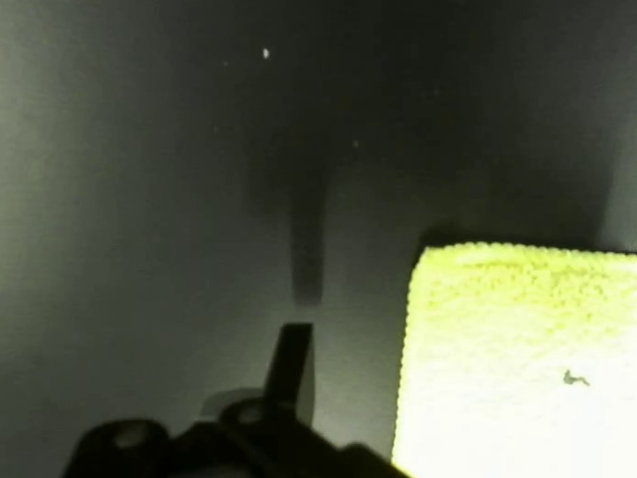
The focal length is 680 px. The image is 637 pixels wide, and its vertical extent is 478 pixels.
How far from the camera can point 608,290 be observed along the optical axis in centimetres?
17.1

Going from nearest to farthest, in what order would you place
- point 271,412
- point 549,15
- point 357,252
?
1. point 271,412
2. point 549,15
3. point 357,252

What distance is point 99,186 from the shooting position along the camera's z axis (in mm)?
169

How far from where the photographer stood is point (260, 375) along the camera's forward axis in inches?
7.37

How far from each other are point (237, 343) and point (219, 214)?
3.7 cm

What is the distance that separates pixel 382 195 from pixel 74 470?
9.4 cm

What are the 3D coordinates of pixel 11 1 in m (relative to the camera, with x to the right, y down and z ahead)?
(-0.067, -0.052, 0.154)

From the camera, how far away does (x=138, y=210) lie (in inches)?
6.73

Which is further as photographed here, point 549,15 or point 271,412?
point 549,15

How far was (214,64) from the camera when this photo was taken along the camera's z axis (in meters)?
0.157

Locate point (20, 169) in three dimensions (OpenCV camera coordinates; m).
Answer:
(-0.071, -0.016, 0.169)

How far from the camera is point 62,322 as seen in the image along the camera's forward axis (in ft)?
0.604

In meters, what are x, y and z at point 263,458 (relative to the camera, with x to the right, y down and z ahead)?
(-0.008, 0.034, 0.103)

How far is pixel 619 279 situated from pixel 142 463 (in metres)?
0.127

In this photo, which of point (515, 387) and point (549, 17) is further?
point (515, 387)

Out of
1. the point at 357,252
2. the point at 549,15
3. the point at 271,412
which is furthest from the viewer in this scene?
the point at 357,252

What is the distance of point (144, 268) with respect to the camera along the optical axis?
177mm

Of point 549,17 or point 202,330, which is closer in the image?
point 549,17

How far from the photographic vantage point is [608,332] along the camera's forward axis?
17.6 cm

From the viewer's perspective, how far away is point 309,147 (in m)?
0.162

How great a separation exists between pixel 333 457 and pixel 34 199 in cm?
11.2

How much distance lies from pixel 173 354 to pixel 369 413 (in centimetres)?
5.7

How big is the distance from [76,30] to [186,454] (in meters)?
0.098
